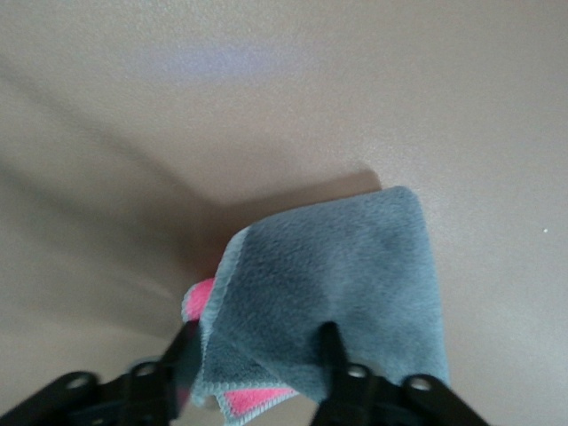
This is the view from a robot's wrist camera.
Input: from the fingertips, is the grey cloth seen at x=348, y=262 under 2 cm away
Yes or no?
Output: no
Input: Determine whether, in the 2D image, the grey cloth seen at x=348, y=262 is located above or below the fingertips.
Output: above
